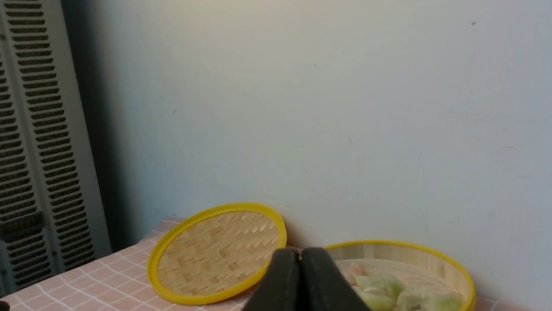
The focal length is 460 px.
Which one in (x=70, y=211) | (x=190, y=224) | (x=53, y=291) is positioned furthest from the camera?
(x=70, y=211)

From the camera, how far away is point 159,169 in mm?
1167

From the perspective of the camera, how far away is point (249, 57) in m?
0.883

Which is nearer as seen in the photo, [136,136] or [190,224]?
[190,224]

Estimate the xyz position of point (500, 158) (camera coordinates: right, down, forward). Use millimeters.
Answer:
(308, 4, 622)

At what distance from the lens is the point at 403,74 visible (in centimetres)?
68.8

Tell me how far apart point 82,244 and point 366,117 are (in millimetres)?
835

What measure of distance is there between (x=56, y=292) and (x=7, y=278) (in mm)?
271

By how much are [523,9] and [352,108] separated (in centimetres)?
28.2

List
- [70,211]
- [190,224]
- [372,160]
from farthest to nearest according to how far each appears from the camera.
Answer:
[70,211] > [190,224] > [372,160]

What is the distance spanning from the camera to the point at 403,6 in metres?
0.665

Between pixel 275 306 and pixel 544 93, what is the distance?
1.973 feet

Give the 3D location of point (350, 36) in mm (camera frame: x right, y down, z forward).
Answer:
(119, -190, 731)

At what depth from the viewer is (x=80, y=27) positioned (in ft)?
4.106

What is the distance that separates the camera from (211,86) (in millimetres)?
971

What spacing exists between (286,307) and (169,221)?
1.104 metres

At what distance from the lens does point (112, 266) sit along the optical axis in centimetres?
91.4

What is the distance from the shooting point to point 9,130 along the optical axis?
3.376 ft

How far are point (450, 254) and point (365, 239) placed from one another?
15.0 cm

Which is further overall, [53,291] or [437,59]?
[53,291]

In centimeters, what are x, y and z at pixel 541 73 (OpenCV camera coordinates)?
(33.2, -10.3, 56.9)

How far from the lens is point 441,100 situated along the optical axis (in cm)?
65.8

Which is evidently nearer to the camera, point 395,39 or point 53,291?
point 395,39
